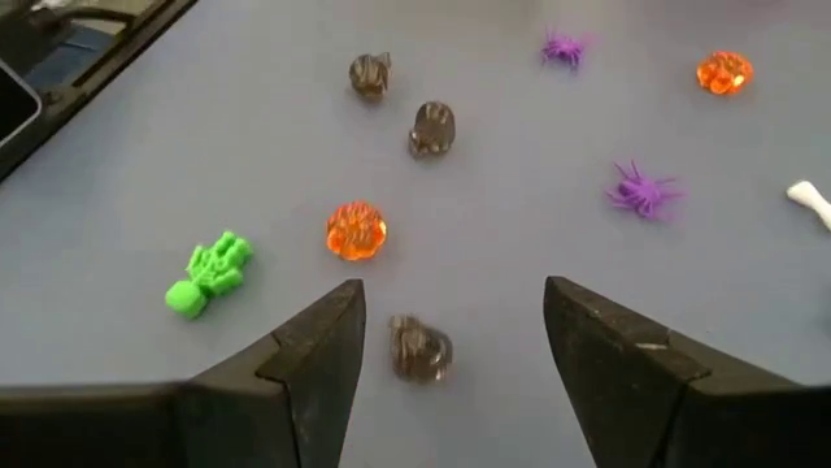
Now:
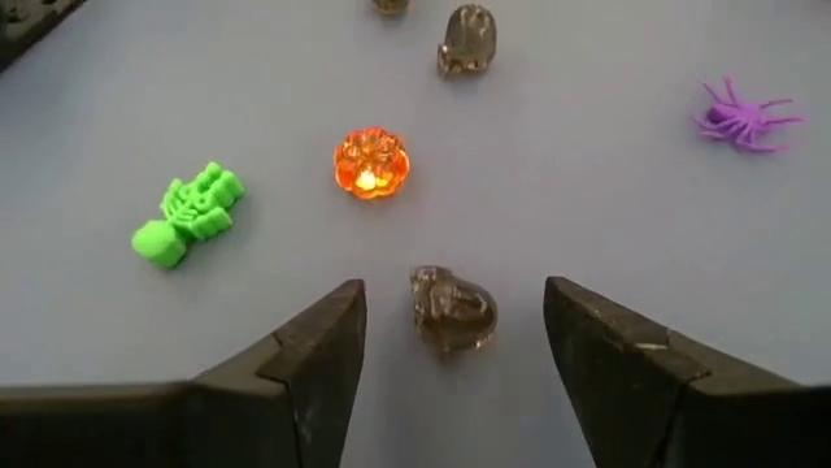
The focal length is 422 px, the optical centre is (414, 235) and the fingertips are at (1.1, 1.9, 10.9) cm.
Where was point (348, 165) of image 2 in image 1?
[337, 233]
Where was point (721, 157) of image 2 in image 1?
[629, 225]
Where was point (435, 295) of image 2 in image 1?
[406, 339]
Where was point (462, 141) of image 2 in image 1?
[429, 211]
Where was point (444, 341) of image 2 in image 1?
[413, 375]
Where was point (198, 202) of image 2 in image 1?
[217, 264]
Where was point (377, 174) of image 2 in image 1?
[360, 240]
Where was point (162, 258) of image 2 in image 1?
[189, 310]
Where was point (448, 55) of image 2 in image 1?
[417, 139]
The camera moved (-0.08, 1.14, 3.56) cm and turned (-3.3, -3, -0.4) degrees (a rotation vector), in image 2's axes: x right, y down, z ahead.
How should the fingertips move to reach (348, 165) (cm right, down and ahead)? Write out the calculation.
Same point in image 1: (337, 233)
Lens distortion: small
Corrected for the turn = (337, 233) rotated by (3.3, 3, 0.4) degrees = (360, 208)
Shift in y = 208 - 165 = 43 px
Pixels from centre = 208 - 235 = -27 px
Depth = (focal length × move down - pixels from centre × move ahead) / shift = (422 × 1.14 - (-27) × 3.56) / 43 = (481.08 - (-96.12)) / 43 = 577.2 / 43 = 13.4 cm
Right of the camera = (x - centre x) × depth / focal length = (348 - 414) × 13.4 / 422 = -2.1 cm
Down from the camera = (y - centre y) × depth / focal length = (165 - 235) × 13.4 / 422 = -2.2 cm
From the fingertips = (right, down, depth) - fingertips = (-2.1, -2.2, 13.4) - (1.1, 1.9, 10.9) = (-3.2, -4.1, 2.5) cm
If I closed now, would that point be between the fingertips? no
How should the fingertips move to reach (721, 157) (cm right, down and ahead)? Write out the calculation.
Same point in image 1: (629, 225)
Lens distortion: small
Corrected for the turn = (629, 225) rotated by (3.3, 3, 0.4) degrees = (658, 202)
Shift in x = 658 - 721 = -63 px
Pixels from centre = 658 - 414 = 244 px
Depth = (focal length × move right - pixels from centre × move ahead) / shift = (422 × (-0.08) - 244 × 3.56) / (-63) = (-33.76 - 868.64) / (-63) = -902.4 / (-63) = 14.3 cm
Right of the camera = (x - centre x) × depth / focal length = (721 - 414) × 14.3 / 422 = 10.4 cm
Down from the camera = (y - centre y) × depth / focal length = (157 - 235) × 14.3 / 422 = -2.6 cm
From the fingertips = (right, down, depth) - fingertips = (10.4, -2.6, 14.3) - (1.1, 1.9, 10.9) = (9.3, -4.5, 3.4) cm
If I closed now, would that point be between the fingertips? no
